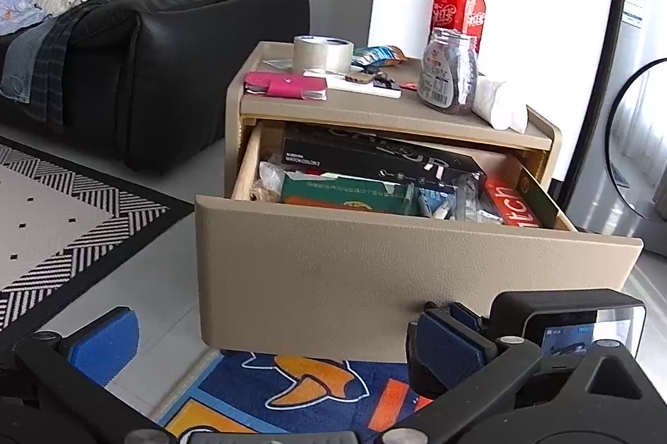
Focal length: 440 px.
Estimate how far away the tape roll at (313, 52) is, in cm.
64.9
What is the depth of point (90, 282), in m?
0.852
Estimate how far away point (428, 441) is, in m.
0.059
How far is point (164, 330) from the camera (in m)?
0.768
